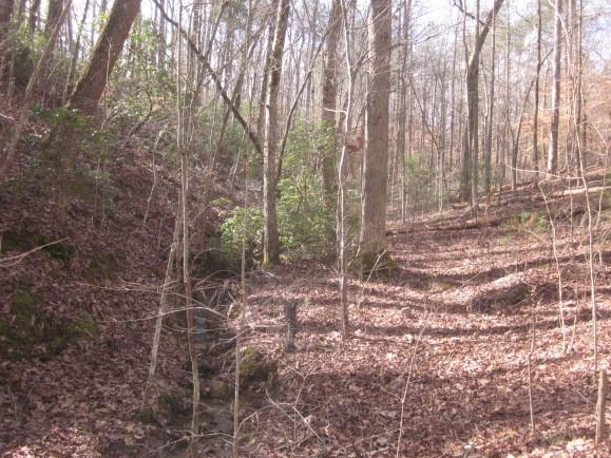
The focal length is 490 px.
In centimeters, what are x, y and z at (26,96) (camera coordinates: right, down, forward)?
(-203, -96, 357)

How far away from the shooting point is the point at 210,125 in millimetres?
12960

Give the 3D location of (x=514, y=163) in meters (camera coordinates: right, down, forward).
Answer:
(5.37, -1.70, 12.88)

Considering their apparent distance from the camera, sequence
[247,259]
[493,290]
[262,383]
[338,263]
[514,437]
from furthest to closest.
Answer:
[247,259] > [338,263] > [493,290] > [262,383] > [514,437]

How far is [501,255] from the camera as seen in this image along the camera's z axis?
10086 millimetres

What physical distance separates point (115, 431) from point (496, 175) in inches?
1080

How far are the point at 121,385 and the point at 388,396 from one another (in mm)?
3238

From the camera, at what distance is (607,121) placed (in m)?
20.0

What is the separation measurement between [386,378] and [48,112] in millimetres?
6404

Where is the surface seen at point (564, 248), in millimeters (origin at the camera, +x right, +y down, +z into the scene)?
(4610, 350, 8931)

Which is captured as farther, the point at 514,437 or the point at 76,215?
the point at 76,215

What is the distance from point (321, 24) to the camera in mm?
11023

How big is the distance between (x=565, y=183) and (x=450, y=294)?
7990 mm

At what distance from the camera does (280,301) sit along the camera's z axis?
29.3 feet

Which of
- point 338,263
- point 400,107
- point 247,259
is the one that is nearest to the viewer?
point 338,263

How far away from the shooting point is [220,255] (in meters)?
10.8

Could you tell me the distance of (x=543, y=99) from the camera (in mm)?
28171

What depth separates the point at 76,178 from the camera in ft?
27.5

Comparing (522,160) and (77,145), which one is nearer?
(77,145)

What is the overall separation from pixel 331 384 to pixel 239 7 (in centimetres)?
481

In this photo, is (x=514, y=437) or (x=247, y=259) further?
(x=247, y=259)

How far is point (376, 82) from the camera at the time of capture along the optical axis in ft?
29.2

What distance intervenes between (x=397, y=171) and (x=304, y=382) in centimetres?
1946
